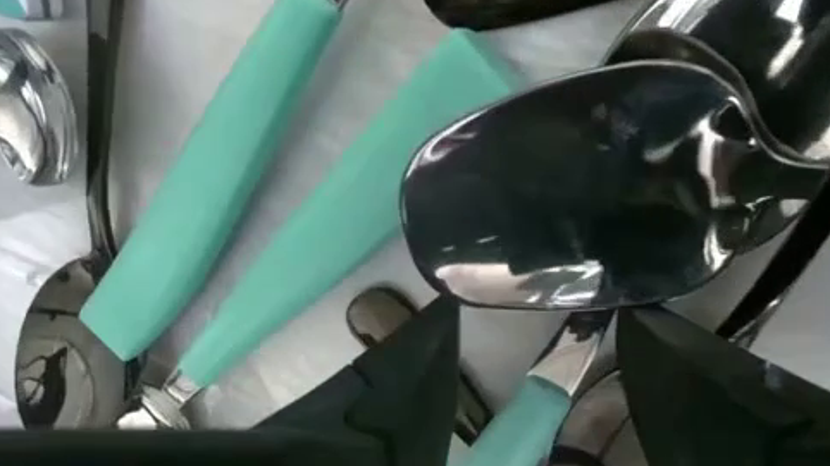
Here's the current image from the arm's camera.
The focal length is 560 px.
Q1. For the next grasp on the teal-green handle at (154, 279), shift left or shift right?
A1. Going by the photo, left.

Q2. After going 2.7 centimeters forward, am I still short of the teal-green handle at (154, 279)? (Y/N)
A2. N

